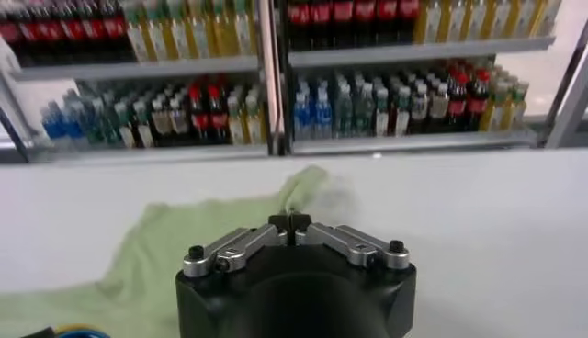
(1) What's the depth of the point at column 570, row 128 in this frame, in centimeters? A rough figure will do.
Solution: 91 cm
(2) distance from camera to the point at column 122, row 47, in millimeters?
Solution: 1041 mm
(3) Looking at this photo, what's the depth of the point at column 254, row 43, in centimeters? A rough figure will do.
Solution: 102 cm
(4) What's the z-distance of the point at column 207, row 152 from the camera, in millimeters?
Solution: 1177 mm
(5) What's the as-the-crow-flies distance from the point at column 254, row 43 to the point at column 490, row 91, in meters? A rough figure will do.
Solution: 0.85 m
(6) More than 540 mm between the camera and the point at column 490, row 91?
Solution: yes
